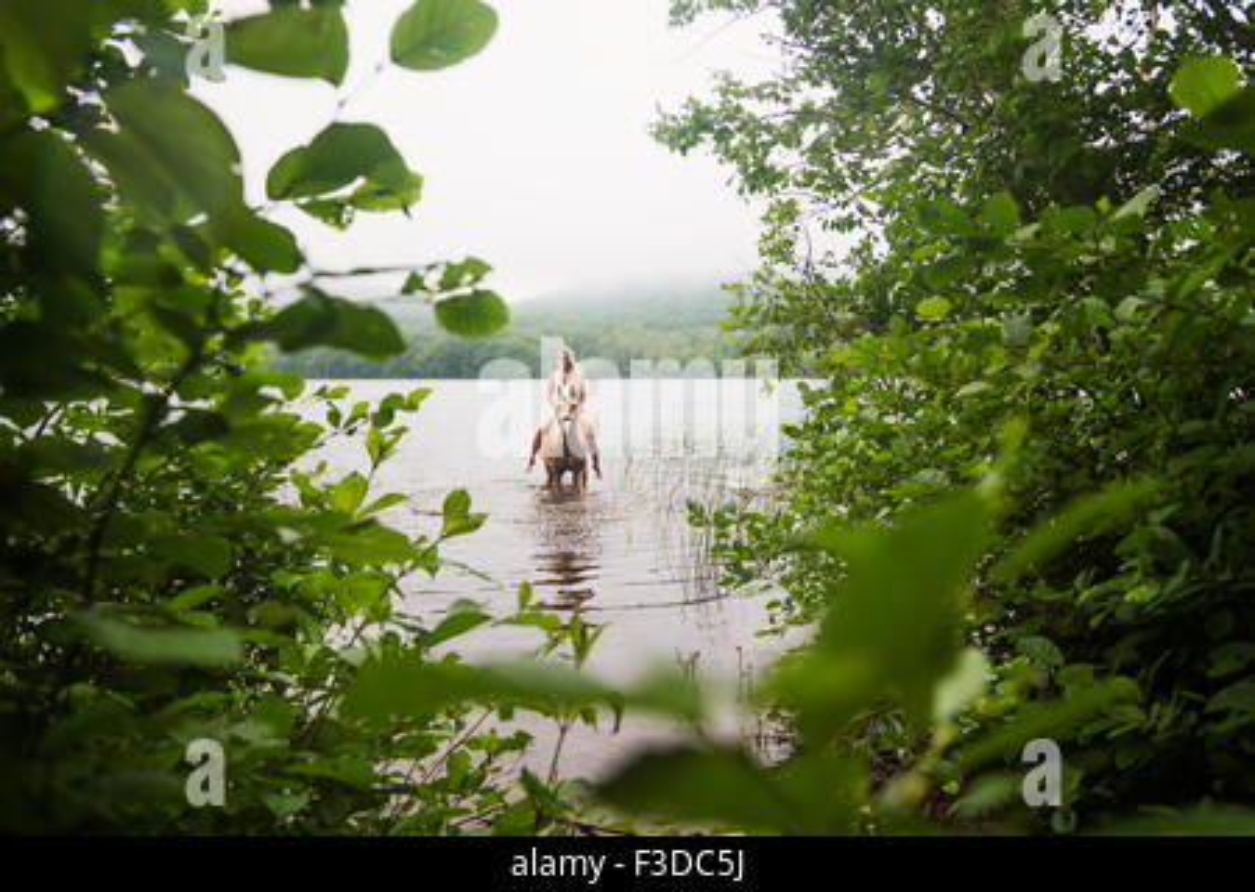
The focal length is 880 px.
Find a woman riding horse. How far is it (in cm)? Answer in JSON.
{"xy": [567, 422], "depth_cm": 479.5}
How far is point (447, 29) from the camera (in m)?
0.91
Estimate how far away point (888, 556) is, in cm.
77.6
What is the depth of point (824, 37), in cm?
253.6
